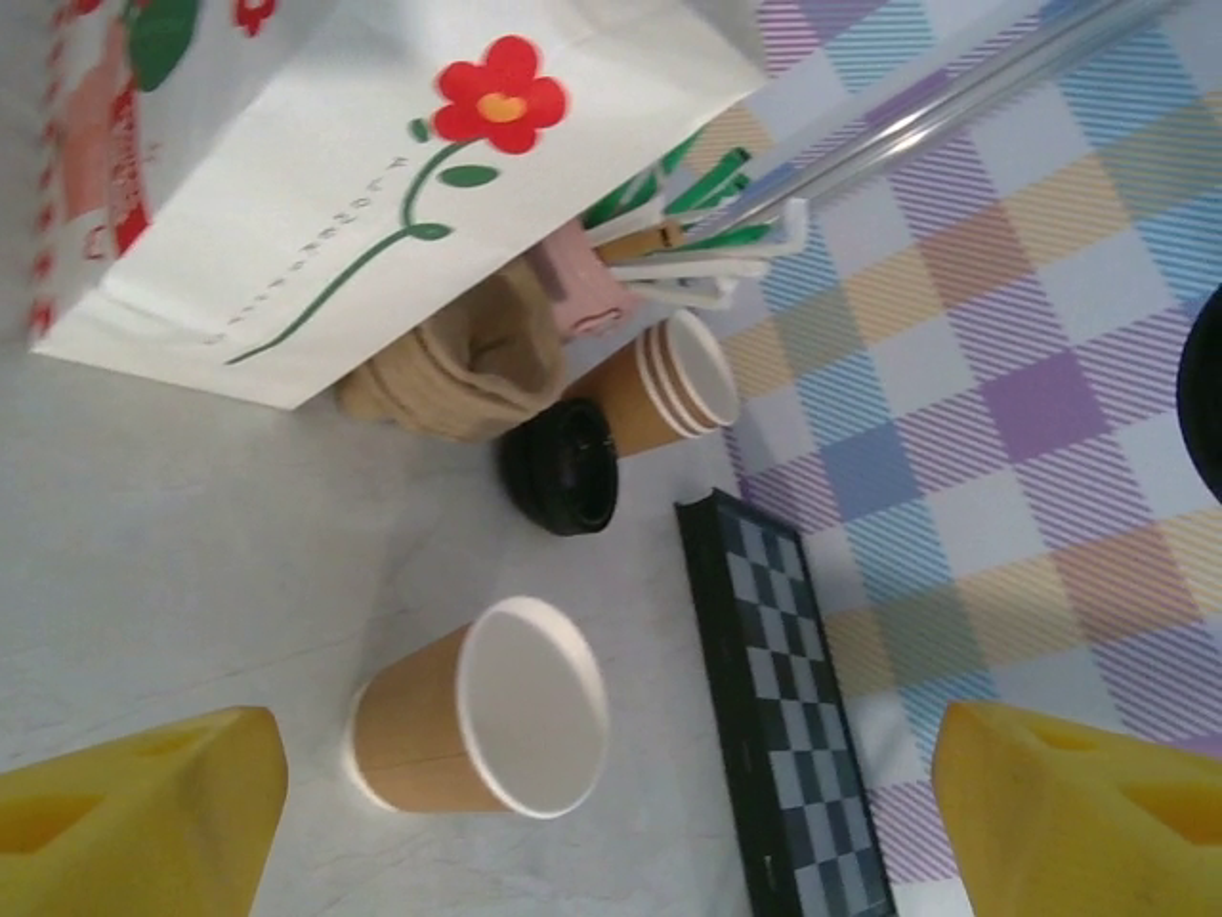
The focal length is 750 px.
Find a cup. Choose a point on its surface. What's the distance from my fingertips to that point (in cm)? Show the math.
Where the fingertips would meet: at (606, 744), depth ≈ 9.3 cm
Cup: at (531, 730), depth ≈ 32.8 cm
Ahead = object depth − fingertip depth = 32.8 − 9.3 = 23.5 cm
Right of the fingertips ≈ -3.1 cm
Down from the fingertips ≈ 8.3 cm
Total distance = √(ahead² + right² + down²) = √(23.5² + (-3.1)² + 8.3²) = 25.1 cm
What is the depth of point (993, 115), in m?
0.788
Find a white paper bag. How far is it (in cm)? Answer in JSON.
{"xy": [277, 180], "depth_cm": 23.1}
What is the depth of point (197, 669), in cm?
29.2
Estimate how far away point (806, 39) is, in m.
0.696
